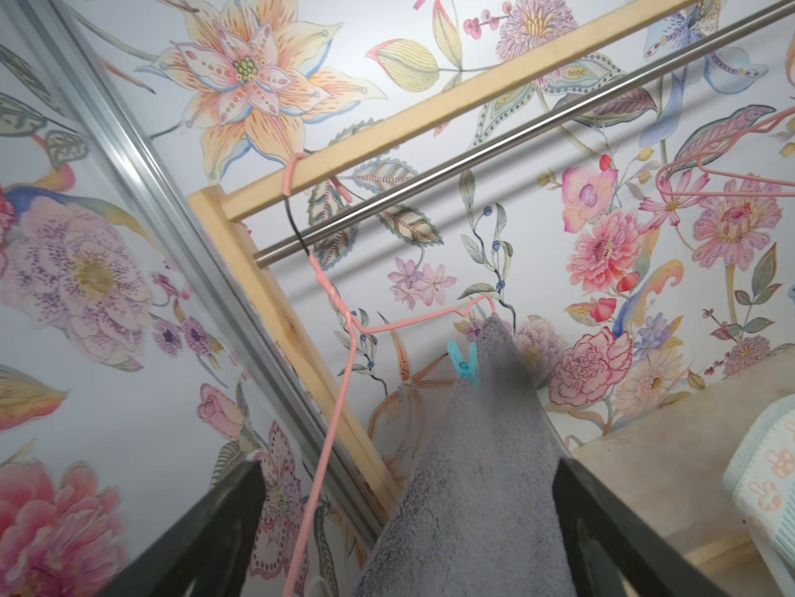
Operator: From the jaws, how far left or right is the teal clothespin near [466, 369]? I need it in inches.
Robot: right: 2.1 in
Operator: Robot, how far forward along the approach axis is the teal clothespin near [466, 369] from your fingertips? I need it in inches.
Robot: about 7.5 in
